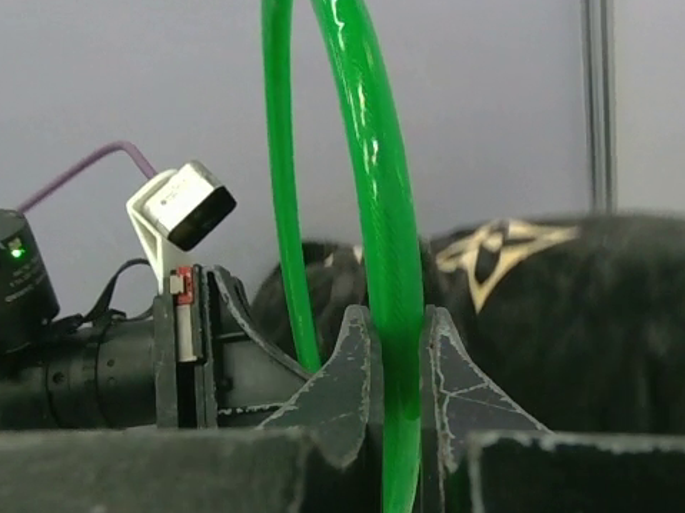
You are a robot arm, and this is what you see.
> Is the point at (x=173, y=125) nearer the camera than the point at (x=396, y=383), or is it the reverse? Reply in plain English.
The point at (x=396, y=383), by the look of it.
> Give me the range from the camera to the point at (x=561, y=3). Reply in plain English.
It's 0.76 m away.
> I'd like the distance from the camera to the point at (x=435, y=325). Reply in plain English.
Depth: 0.13 m.
> Of the point at (x=431, y=380) and the point at (x=62, y=192), which one is farther from the camera? Reply in plain English.
The point at (x=62, y=192) is the more distant one.
> What's the camera depth reading for the point at (x=441, y=165)? Reply in plain English.
Roughly 0.80 m.
> Calculate the distance from the point at (x=561, y=3) to the point at (x=62, y=192). Reply in plain English.
Roughly 0.63 m.
> What's the length of the vector from the point at (x=173, y=125) to the point at (x=435, y=325)? Reply in plain English.
Just about 0.62 m.
> Report the point-to-point distance between the point at (x=441, y=165) and the point at (x=396, y=383). Reply in plain English.
Straight line: 0.73 m.
